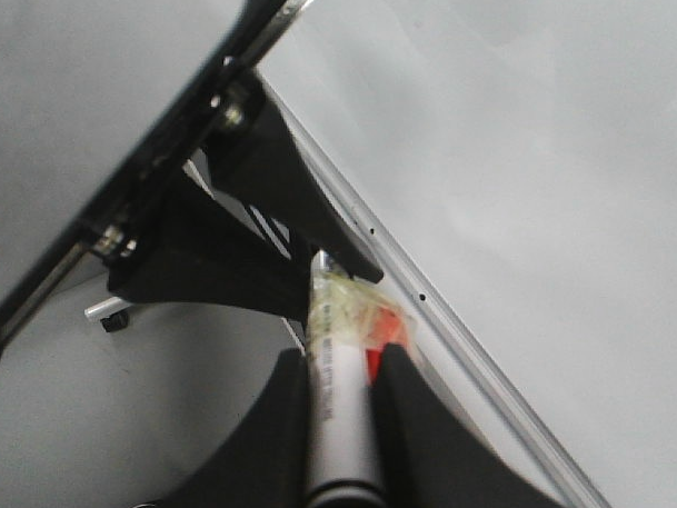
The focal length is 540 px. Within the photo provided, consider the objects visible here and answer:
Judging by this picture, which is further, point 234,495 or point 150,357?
point 150,357

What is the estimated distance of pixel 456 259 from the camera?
0.25 metres

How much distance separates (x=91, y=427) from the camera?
3.558ft

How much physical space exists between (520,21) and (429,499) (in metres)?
0.22

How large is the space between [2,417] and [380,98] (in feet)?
3.74

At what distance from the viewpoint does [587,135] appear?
0.674ft

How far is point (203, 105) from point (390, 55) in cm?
17.9

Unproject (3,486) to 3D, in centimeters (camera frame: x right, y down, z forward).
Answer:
(-61.0, 42.4, 101.6)

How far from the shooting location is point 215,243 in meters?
0.15

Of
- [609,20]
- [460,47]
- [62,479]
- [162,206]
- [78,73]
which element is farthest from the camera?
[62,479]

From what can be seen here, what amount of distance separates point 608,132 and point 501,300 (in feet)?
0.26

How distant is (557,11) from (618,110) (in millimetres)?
49

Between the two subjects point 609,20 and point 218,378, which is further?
point 218,378

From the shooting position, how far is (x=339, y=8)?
0.30 metres

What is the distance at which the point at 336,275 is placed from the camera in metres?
0.16

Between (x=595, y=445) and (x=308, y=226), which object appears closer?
(x=308, y=226)

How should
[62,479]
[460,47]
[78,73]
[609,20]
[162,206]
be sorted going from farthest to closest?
1. [62,479]
2. [460,47]
3. [609,20]
4. [162,206]
5. [78,73]

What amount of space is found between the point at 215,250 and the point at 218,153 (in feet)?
0.10

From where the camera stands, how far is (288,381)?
9.7 centimetres

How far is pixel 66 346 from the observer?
118.1cm

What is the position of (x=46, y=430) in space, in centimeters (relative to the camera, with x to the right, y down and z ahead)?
(-56.6, 34.2, 108.0)

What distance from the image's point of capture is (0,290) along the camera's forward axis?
71mm

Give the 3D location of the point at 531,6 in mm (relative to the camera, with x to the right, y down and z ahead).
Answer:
(80, -102, 223)
